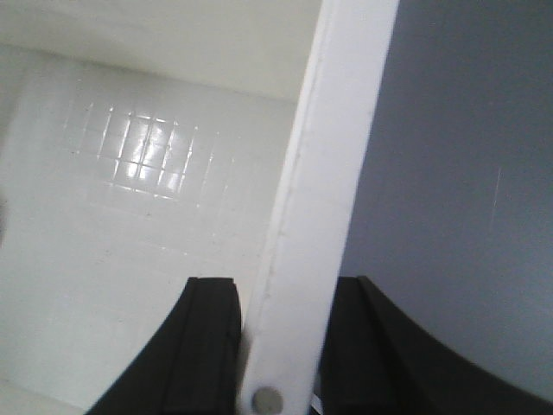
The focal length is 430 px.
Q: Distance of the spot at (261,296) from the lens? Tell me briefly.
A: 8.7 cm, roughly.
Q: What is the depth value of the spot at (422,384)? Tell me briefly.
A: Roughly 6.9 cm.
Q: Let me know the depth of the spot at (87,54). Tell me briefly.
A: 33.3 cm from the camera.
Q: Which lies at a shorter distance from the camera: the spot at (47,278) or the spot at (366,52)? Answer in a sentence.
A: That would be the spot at (366,52).
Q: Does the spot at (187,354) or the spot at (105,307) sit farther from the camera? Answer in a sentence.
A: My answer is the spot at (105,307).
